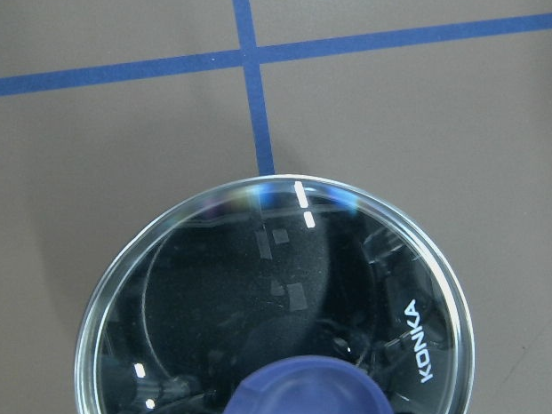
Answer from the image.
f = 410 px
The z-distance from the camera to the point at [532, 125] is 28 cm.
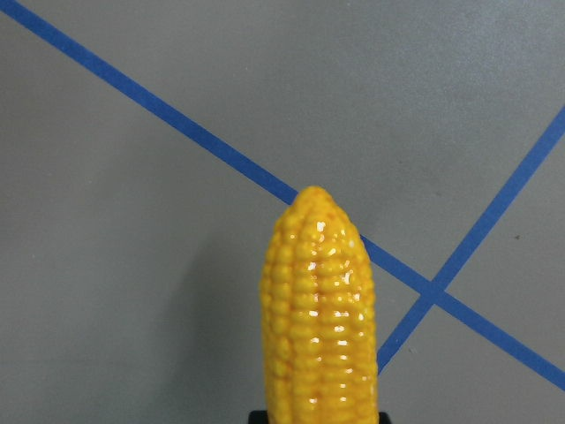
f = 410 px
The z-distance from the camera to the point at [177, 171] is 25 cm.
